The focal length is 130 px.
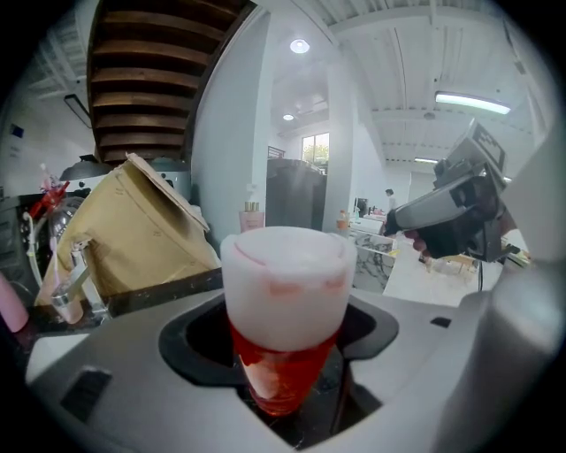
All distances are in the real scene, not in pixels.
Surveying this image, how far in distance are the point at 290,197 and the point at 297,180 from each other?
151 mm

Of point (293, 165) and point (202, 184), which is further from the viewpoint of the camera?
point (202, 184)

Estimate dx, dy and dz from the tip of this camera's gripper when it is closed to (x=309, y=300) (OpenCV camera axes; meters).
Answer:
(0.005, -0.016, -0.053)

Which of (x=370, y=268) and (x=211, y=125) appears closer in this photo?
(x=370, y=268)

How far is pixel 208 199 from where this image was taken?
1.233 metres

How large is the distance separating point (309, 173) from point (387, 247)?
91.4 centimetres

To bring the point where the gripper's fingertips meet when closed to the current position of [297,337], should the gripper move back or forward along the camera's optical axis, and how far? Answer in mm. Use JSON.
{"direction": "back", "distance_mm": 48}

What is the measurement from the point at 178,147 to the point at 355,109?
7.487ft

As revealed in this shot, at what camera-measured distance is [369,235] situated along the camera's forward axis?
106.2 centimetres

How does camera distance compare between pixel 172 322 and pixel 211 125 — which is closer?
pixel 172 322

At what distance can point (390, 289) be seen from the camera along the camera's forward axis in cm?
142.5

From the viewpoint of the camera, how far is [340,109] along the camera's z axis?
39.79 inches

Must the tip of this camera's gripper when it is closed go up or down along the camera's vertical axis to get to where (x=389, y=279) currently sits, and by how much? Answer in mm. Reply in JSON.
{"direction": "down", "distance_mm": 276}

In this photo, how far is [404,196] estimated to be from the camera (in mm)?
3559

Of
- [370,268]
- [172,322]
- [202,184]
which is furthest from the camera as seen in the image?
[202,184]

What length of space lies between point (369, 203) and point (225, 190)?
4801 millimetres

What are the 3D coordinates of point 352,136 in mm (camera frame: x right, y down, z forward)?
(646, -782, 998)

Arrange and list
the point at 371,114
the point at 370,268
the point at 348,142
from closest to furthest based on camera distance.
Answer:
the point at 370,268, the point at 348,142, the point at 371,114

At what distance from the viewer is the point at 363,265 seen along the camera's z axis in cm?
72.8

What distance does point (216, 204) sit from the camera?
1.078 meters

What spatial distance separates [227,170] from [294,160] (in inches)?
18.69

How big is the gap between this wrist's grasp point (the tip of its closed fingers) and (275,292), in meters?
0.059

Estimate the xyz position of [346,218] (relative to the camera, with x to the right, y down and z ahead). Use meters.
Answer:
(0.448, -0.027, 0.862)

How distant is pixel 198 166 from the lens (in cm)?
145.1

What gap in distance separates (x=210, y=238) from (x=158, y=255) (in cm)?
121.1

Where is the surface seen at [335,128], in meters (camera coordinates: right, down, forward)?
(0.534, -0.924, 1.092)

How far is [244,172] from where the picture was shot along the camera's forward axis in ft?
2.284
